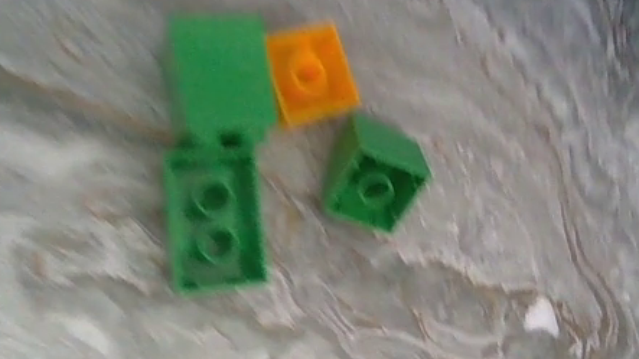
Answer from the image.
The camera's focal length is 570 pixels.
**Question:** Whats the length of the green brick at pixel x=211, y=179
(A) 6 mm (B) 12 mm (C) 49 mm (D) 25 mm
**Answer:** C

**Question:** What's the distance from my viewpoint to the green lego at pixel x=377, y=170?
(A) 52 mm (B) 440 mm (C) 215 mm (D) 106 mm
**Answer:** C

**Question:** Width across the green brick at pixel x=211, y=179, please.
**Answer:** 31 mm

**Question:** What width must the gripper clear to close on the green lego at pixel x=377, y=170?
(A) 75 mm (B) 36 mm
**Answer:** B

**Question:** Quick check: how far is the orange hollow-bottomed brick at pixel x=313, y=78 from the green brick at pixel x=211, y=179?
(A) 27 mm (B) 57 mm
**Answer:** B

